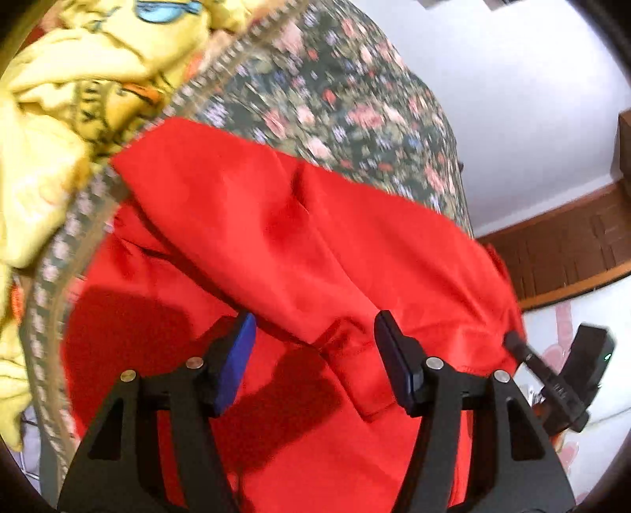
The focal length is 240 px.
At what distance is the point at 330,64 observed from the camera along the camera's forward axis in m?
0.323

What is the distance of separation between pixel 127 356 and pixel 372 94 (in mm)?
519

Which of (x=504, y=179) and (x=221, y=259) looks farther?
(x=504, y=179)

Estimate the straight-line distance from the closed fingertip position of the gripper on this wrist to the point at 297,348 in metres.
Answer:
0.027

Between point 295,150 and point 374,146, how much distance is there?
141 millimetres

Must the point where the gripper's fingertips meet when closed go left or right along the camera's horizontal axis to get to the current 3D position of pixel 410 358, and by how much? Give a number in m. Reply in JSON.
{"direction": "right", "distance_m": 0.034}

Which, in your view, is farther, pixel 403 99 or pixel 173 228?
pixel 403 99

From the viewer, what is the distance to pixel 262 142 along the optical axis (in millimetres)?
254

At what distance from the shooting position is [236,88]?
25.1 centimetres

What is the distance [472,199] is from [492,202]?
0.208 meters

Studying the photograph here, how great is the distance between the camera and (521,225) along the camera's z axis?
5.284ft

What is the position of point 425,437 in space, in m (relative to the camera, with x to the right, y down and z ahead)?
(0.029, 0.048, 0.046)

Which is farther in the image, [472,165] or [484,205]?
[484,205]

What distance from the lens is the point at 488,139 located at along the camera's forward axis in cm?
118.4

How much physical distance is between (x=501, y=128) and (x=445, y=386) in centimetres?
176.5

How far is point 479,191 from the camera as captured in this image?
5.280 feet

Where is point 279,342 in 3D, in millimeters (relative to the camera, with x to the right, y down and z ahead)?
(-22, 53, 139)

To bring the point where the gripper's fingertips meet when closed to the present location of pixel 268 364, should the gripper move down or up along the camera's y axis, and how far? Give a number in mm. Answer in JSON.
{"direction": "down", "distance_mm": 29}

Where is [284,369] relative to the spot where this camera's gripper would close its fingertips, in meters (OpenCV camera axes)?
(-0.018, 0.033, 0.000)

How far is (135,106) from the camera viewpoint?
0.123 metres

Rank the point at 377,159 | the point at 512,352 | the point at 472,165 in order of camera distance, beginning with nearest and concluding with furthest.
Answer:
the point at 512,352 < the point at 377,159 < the point at 472,165

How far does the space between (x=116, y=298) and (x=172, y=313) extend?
3.6cm

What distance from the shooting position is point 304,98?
0.328 m

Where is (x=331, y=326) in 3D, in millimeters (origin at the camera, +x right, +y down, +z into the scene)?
(9, 41, 135)

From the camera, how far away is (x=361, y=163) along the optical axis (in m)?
0.327

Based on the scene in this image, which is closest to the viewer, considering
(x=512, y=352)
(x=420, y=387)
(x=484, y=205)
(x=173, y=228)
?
(x=420, y=387)
